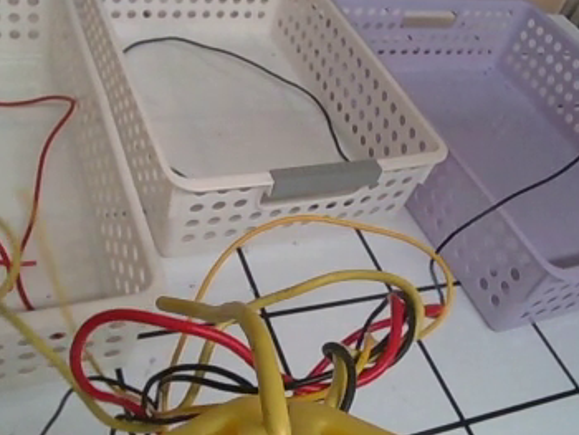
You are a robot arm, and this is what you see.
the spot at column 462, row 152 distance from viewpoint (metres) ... 0.614
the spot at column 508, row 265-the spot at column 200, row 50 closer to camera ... spot at column 508, row 265
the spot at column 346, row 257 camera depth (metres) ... 0.484
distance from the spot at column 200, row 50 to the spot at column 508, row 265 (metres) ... 0.344
